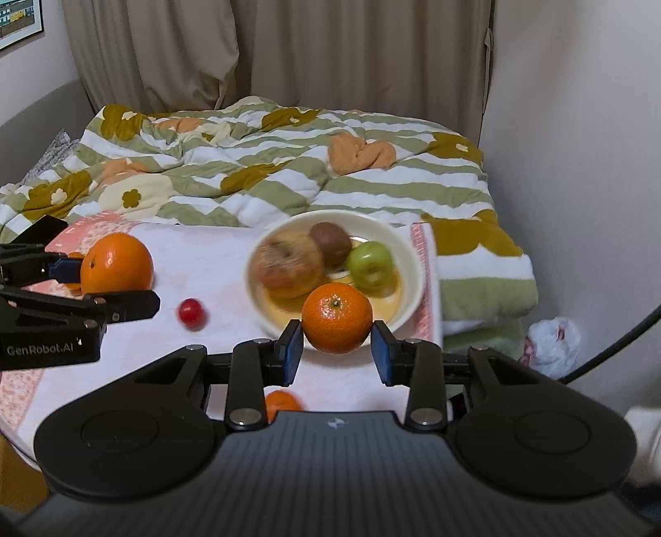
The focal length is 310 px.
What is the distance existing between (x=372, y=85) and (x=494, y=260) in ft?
3.617

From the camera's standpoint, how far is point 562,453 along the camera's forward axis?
0.037 metres

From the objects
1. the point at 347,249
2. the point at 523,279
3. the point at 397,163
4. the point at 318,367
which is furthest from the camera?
the point at 397,163

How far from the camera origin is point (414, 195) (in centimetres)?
79.8

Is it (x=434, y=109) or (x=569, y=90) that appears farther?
(x=434, y=109)

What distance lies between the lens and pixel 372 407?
26.1cm

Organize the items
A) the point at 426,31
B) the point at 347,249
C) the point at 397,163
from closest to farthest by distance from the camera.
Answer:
the point at 347,249
the point at 397,163
the point at 426,31

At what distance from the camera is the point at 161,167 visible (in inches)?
36.55

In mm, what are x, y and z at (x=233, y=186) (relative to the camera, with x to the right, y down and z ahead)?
(-286, -196, 817)

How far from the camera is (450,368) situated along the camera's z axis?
9.0 cm

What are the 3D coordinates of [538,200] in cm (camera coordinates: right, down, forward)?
(60.1, -16.5, 75.7)

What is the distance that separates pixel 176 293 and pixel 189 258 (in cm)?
5.9

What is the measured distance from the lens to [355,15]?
1.004 m

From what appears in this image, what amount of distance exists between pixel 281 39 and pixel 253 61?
168mm

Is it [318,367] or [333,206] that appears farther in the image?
[333,206]

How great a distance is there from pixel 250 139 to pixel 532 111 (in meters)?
0.994

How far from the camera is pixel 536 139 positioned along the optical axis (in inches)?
29.13

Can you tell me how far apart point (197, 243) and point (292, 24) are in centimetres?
121.1

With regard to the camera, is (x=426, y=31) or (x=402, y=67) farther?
(x=402, y=67)

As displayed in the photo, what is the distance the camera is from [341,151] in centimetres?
89.3

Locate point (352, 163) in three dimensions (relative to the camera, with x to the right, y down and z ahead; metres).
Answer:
(0.050, -0.279, 0.890)

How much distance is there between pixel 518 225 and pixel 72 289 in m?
1.156

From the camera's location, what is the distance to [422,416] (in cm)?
5.8
